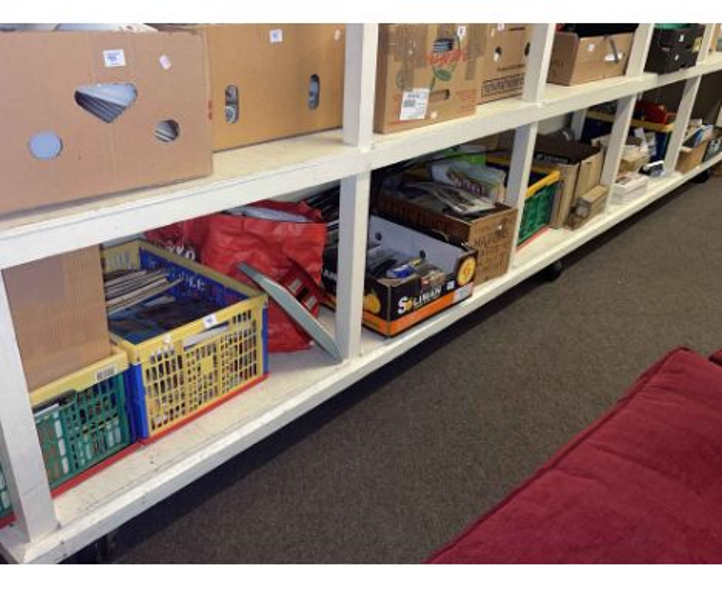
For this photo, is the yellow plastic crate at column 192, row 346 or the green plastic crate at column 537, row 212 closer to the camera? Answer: the yellow plastic crate
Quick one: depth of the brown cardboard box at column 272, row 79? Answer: 247 centimeters
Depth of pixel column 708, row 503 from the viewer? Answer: 198 centimeters
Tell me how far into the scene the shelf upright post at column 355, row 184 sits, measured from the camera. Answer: 260 centimeters
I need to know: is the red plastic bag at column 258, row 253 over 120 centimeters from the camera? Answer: yes
